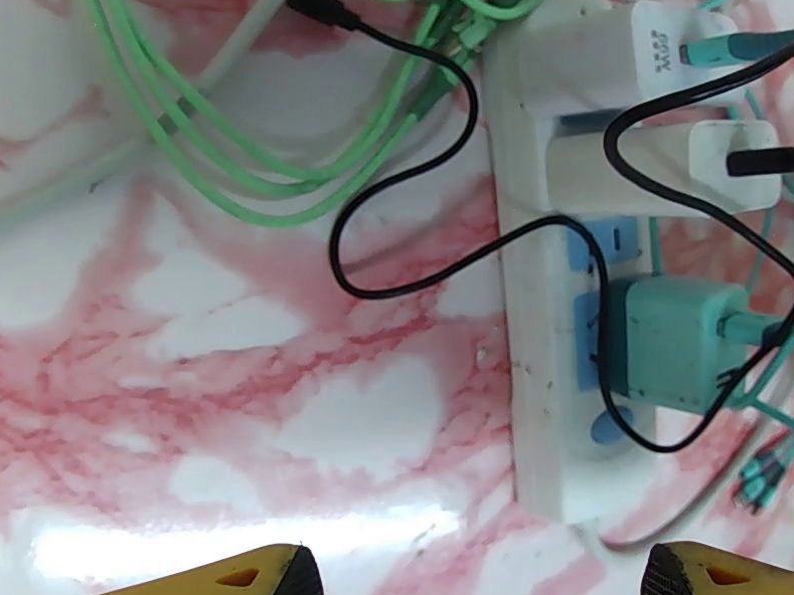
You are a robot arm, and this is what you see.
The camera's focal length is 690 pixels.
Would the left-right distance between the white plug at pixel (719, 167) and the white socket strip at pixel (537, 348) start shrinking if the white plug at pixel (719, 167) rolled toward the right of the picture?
no

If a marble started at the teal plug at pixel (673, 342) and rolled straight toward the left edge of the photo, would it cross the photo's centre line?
yes

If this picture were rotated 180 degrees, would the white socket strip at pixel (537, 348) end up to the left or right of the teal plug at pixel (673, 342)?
right

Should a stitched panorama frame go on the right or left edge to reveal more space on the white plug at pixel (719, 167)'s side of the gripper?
right

